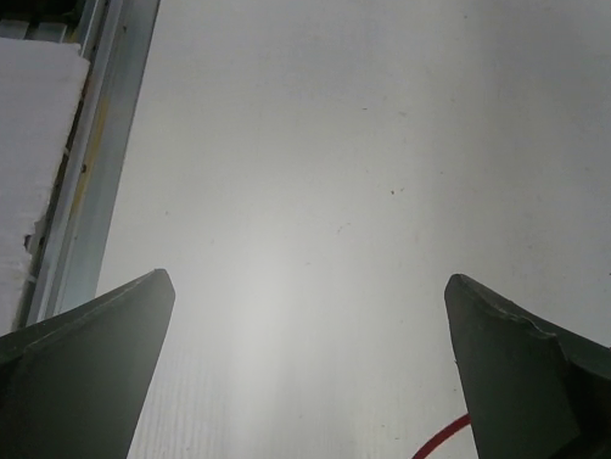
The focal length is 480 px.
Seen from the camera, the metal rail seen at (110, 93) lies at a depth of 37.4 cm.
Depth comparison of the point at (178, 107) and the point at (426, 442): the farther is the point at (178, 107).
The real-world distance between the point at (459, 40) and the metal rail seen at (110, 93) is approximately 29.0 cm.
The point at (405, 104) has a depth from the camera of 37.5 cm.
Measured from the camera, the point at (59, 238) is 32.7 cm away.
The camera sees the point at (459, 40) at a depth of 40.3 cm.
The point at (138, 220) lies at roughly 32.9 cm from the camera.
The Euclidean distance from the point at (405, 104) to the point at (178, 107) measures 17.6 cm.
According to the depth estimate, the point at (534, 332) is 9.5 cm from the camera.
